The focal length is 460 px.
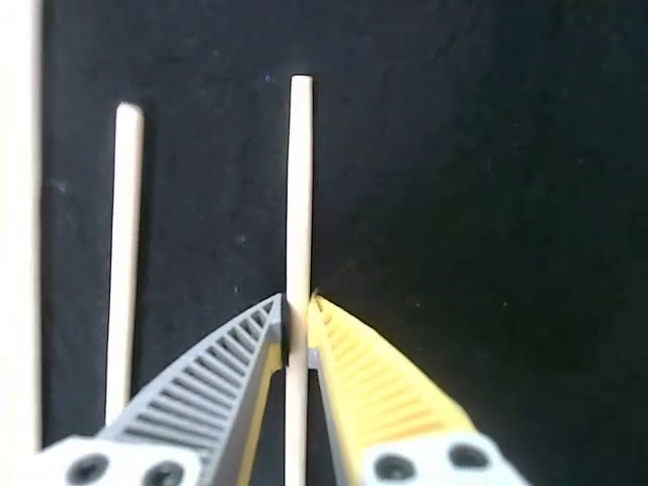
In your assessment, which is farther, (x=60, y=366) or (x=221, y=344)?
(x=60, y=366)

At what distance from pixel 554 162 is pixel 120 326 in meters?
0.142

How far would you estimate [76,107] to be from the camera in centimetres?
13.6

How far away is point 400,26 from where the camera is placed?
12.3 centimetres

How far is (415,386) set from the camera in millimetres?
96

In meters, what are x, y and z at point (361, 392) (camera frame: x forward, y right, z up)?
(0.096, 0.010, -0.032)

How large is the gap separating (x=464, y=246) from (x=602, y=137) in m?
0.047

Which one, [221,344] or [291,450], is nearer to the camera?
[221,344]

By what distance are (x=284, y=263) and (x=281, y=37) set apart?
6.5 cm

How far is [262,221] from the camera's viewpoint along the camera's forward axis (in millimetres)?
141

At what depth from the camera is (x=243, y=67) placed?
129 mm

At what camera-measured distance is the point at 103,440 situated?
0.254 ft

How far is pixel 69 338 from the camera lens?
157 mm

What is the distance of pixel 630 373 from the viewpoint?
0.472ft

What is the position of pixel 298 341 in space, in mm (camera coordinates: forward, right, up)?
(141, -5, -32)

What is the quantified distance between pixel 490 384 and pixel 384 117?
0.299ft
